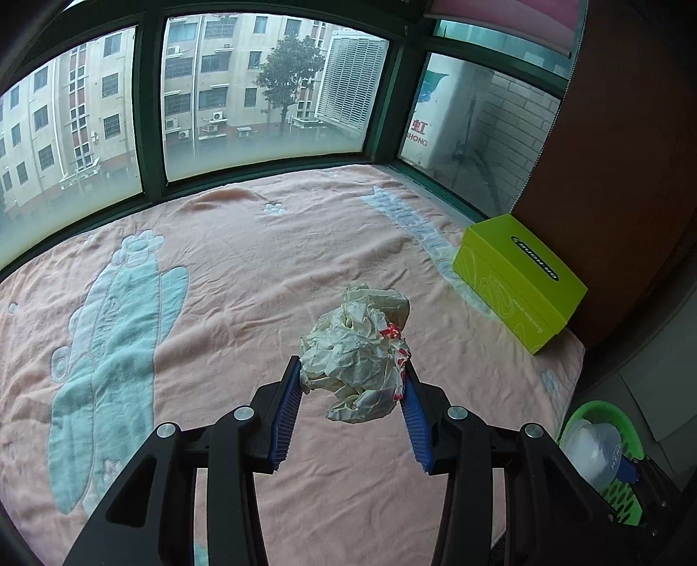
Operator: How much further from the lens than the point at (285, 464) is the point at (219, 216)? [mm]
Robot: 223
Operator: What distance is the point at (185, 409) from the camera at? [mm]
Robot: 209
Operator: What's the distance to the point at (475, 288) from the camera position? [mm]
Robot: 400
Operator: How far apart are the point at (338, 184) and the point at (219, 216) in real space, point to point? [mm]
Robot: 275
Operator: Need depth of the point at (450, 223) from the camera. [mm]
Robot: 543
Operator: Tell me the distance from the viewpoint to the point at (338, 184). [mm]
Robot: 567
